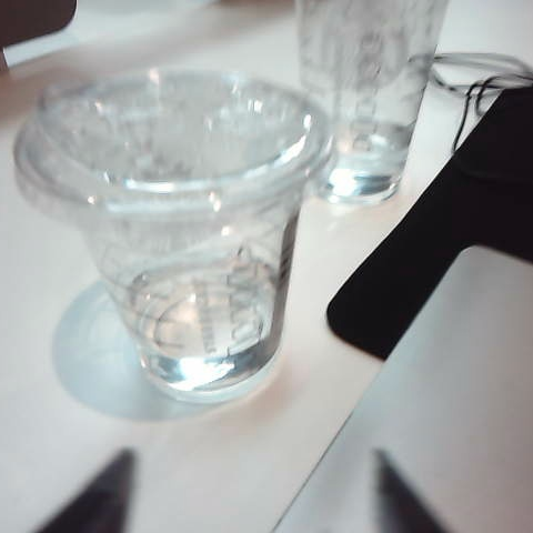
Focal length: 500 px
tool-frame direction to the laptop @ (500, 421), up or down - Down.
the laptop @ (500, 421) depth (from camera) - 17.8 centimetres.
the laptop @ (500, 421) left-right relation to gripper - Right.
